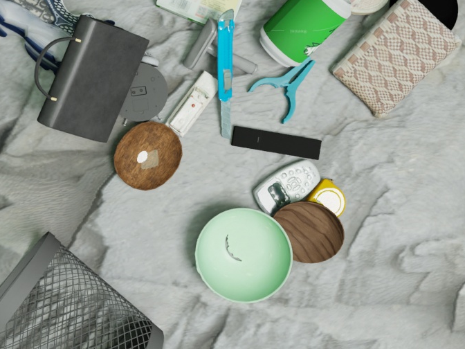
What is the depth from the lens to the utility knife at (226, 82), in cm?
102.2
